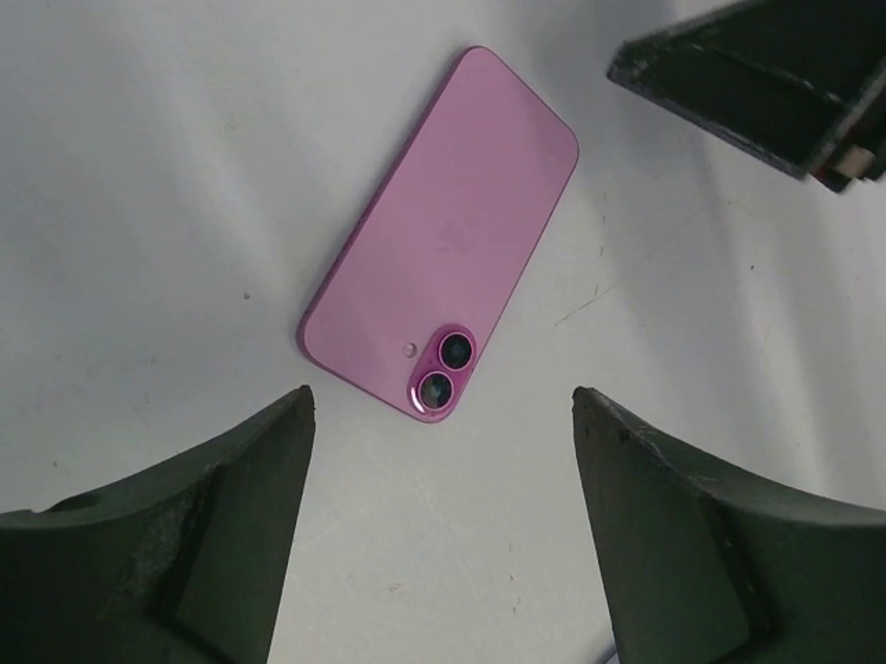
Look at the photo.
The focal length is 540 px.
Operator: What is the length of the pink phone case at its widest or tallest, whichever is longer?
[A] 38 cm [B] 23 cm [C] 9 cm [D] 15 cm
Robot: D
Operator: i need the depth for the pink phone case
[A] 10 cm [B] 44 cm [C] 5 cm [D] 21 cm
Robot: D
